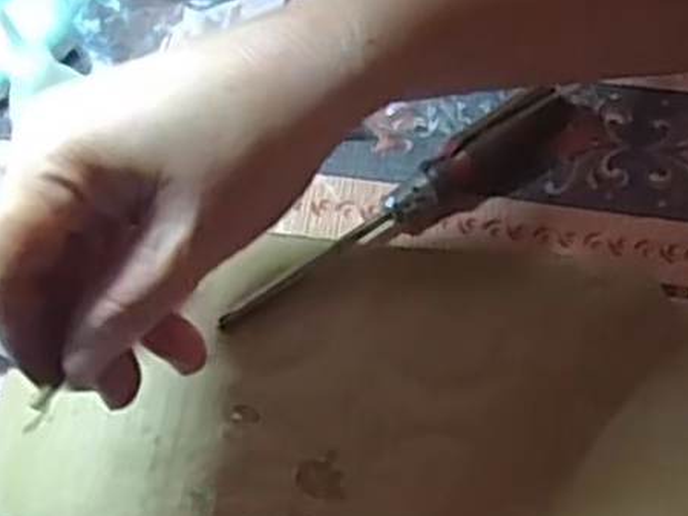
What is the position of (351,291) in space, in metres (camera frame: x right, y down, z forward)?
(0.003, 0.012, 0.377)

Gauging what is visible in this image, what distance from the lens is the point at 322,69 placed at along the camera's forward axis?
0.27 metres

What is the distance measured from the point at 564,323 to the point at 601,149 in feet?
0.26

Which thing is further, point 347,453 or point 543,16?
point 347,453

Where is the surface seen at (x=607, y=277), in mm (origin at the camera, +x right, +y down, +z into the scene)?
(99, 7, 379)

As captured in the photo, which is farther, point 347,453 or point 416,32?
point 347,453

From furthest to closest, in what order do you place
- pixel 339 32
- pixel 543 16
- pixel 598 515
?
pixel 598 515, pixel 543 16, pixel 339 32

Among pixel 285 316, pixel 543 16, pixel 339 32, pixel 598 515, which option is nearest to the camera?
pixel 339 32

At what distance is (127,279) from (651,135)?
23.3 centimetres

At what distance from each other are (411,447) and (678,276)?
12.0 centimetres

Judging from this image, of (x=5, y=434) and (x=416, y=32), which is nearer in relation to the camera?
(x=416, y=32)

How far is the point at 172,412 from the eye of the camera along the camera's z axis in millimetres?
363

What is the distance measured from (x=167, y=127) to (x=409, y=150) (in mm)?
166

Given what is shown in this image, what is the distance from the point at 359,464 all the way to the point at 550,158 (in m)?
0.14

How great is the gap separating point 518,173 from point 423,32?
0.13 metres

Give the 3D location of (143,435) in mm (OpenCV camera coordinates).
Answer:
(-69, 61, 361)

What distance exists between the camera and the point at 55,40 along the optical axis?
41.3 centimetres

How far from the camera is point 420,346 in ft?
1.21

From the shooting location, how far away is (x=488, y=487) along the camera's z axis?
0.34 meters

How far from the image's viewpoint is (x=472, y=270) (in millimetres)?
381

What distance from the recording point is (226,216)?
0.27 metres

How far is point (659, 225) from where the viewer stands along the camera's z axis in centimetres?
38.8

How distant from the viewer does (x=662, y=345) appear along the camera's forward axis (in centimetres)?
36.5
